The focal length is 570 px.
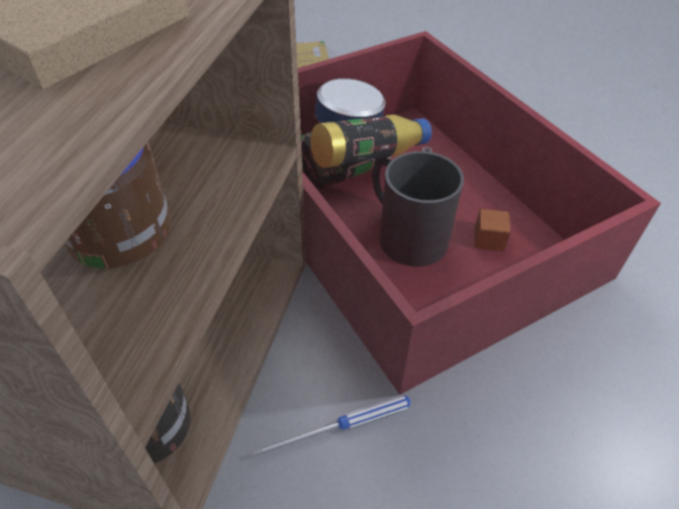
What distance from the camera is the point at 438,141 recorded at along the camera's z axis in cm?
82.3

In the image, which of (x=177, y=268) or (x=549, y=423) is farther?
(x=549, y=423)

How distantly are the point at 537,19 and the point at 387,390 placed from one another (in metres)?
0.837

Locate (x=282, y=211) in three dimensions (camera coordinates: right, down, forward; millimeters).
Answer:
(-60, -45, 596)

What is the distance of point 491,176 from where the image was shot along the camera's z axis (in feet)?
2.542

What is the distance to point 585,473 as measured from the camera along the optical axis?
0.513m

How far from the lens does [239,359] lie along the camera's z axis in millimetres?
571

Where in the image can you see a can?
(348, 101)

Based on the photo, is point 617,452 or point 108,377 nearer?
point 108,377

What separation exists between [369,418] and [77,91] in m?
0.379

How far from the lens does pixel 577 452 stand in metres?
0.525

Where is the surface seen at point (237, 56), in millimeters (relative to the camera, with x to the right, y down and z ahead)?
(-84, -164, 472)

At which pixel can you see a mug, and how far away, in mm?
[414,219], 610 mm

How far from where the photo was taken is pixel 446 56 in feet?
2.512

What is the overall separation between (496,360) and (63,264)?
0.416 metres

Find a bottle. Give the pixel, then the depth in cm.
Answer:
(366, 139), 61.3 cm

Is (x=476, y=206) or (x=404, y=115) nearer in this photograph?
(x=476, y=206)

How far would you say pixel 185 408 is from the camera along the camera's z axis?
0.502 m

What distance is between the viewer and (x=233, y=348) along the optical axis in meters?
0.578

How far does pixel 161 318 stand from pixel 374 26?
0.825m

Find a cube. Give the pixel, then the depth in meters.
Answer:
(492,229), 0.660 meters
